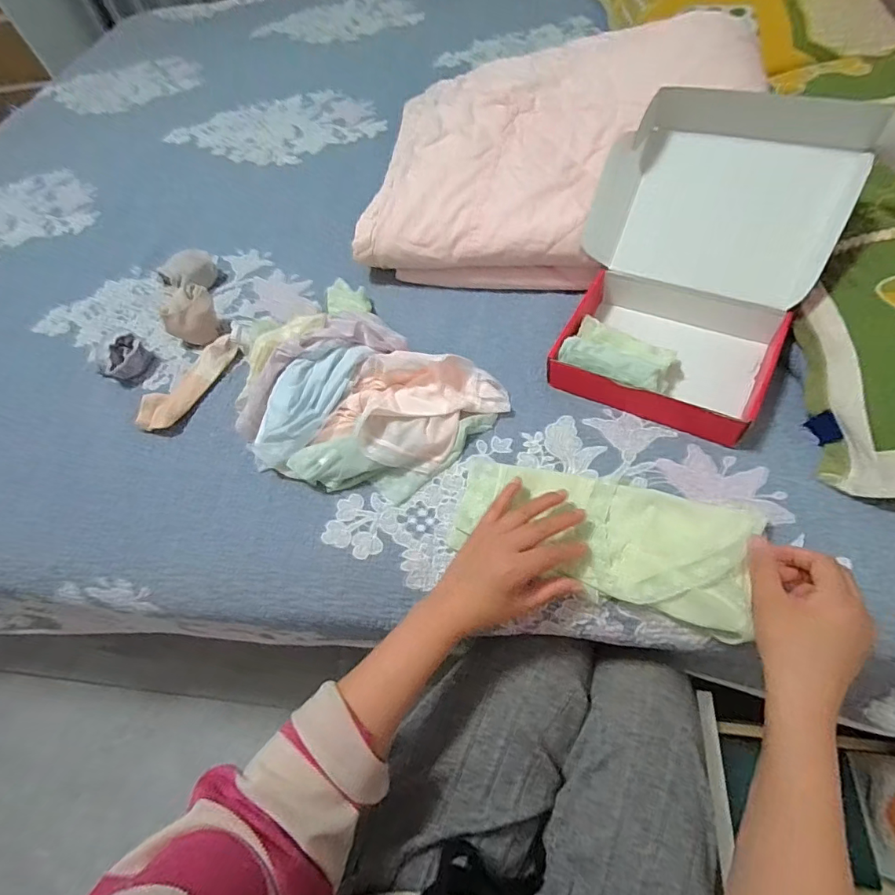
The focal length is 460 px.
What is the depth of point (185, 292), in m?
0.597
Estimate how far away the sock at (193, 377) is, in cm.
57.3
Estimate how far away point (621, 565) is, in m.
0.426
